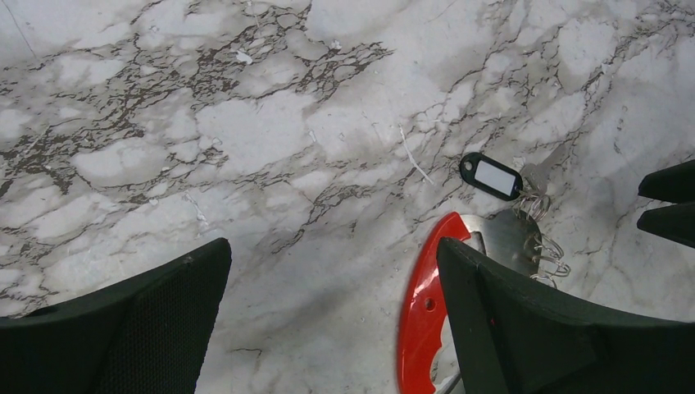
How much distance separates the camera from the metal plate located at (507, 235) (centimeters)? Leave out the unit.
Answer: 23.8
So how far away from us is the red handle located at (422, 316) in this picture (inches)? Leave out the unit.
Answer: 8.3
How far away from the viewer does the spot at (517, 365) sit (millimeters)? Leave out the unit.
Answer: 81
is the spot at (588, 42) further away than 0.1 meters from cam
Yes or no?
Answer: yes
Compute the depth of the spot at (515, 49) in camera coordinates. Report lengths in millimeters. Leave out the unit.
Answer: 257
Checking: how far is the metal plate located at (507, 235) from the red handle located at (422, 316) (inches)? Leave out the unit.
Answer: 3.2
